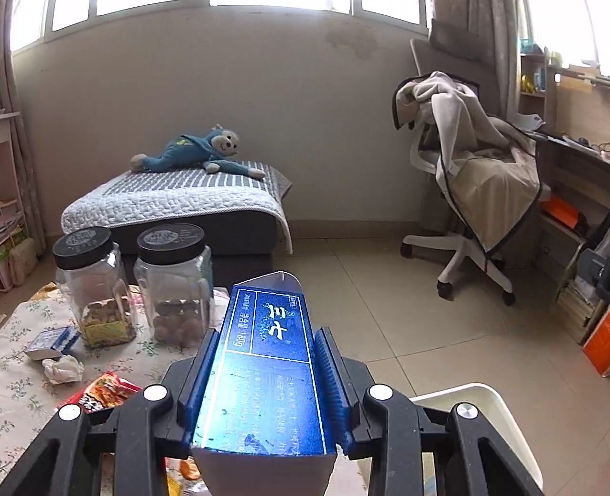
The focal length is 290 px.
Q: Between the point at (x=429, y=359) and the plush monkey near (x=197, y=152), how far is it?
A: 0.929 meters
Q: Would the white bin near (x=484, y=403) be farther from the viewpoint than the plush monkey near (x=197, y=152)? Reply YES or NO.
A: NO
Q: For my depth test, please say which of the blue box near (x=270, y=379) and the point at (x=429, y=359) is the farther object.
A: the point at (x=429, y=359)
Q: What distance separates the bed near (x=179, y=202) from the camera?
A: 0.608 meters
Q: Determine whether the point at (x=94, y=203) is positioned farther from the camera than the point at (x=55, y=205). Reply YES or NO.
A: NO
